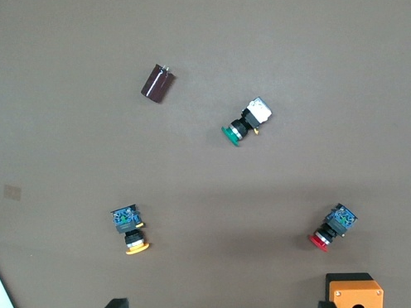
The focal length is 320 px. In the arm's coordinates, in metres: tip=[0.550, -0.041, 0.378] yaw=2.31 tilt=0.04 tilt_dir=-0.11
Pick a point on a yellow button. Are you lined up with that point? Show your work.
Yellow button: pixel (131, 231)
Going straight down, the gripper lands at: (246, 194)
Gap right in the picture ≈ -0.191 m
Gap up in the picture ≈ -0.058 m
Picture right, in the arm's axes = (cos(yaw), sin(yaw)) = (cos(2.31), sin(2.31)) = (-0.674, 0.739)
Picture up, in the arm's axes = (-sin(yaw), cos(yaw)) = (-0.739, -0.674)
Move = gap right · picture right + gap up · picture up = -0.191 · (-0.674, 0.739) + (-0.058) · (-0.739, -0.674) = (0.172, -0.102) m
Goal = tip + move = (0.550, -0.041) + (0.172, -0.102) = (0.722, -0.143) m
Length of the move = √(0.172² + (-0.102)²) = 0.200 m
Lined up (within 0.02 m)? 0.200 ≥ 0.02, so no
